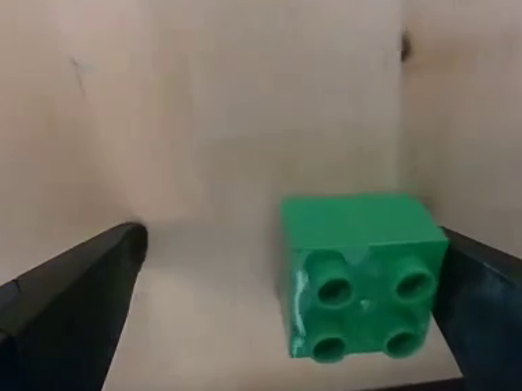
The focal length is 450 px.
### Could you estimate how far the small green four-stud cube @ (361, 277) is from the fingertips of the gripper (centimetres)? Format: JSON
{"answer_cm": 2.4}

